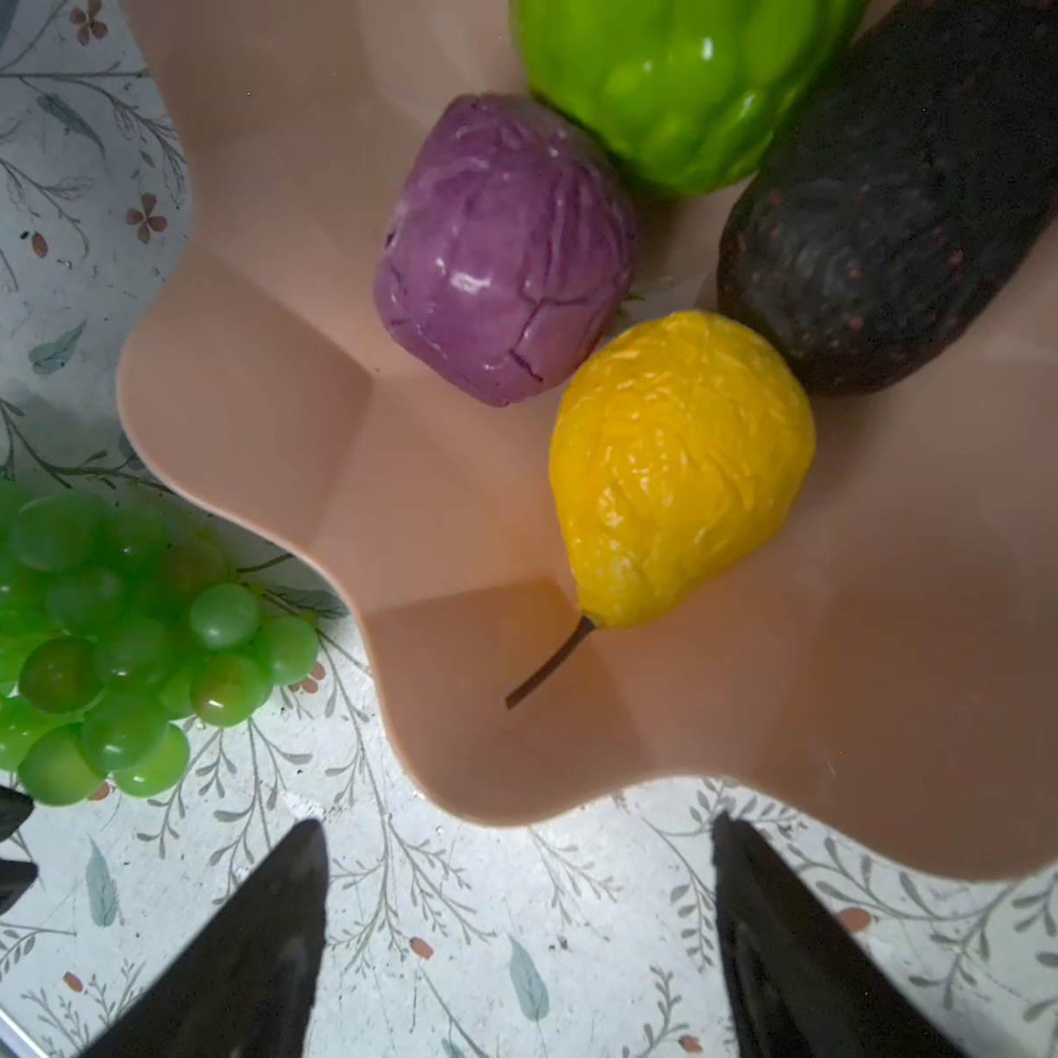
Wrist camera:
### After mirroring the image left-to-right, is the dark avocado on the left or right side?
Left.

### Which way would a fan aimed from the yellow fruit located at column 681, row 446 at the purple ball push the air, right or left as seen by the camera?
Left.

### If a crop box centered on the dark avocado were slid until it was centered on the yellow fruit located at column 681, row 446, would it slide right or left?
Left.

